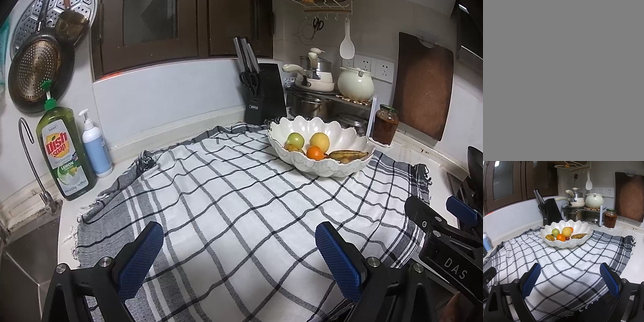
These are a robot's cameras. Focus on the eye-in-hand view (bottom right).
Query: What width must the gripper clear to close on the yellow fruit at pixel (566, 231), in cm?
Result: 5.3
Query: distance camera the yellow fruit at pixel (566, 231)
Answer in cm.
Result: 44.0
